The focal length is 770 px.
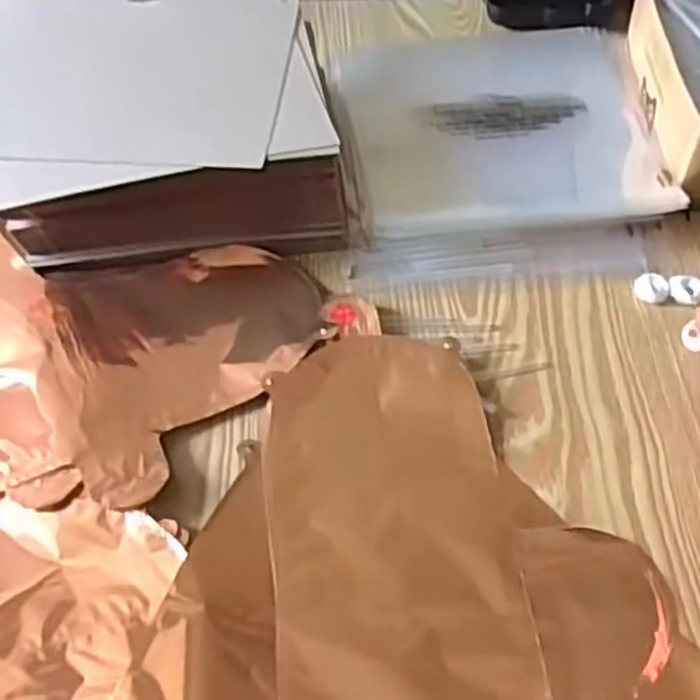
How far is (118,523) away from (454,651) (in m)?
0.184

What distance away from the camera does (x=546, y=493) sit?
0.409m

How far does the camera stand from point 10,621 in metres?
0.397

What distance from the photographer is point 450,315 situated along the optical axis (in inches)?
19.41

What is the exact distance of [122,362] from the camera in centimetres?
48.3

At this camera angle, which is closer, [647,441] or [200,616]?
[200,616]

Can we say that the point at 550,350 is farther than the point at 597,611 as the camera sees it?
Yes

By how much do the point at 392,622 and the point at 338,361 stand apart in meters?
0.162

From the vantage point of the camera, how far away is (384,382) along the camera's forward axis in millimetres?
456

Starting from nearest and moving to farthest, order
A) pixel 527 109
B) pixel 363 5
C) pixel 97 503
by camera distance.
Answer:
pixel 97 503 < pixel 527 109 < pixel 363 5

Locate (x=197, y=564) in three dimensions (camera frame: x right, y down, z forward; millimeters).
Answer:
(-74, 111, 399)

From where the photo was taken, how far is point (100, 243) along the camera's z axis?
538 millimetres

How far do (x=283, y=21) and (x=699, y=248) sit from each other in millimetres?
327

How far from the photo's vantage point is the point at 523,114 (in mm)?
587

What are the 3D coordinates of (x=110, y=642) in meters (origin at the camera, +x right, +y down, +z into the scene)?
(-0.112, 0.144, 0.382)

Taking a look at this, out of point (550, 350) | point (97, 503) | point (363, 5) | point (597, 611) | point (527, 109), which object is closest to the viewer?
point (597, 611)

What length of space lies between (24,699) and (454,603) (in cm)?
20.5

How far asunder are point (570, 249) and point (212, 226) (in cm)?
23.6

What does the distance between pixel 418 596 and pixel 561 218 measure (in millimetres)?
287

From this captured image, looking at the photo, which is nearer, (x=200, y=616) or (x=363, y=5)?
(x=200, y=616)

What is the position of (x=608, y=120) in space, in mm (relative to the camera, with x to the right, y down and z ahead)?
(198, -169, 573)

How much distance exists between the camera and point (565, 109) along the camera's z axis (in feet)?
1.925

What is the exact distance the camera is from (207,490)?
43.2 centimetres
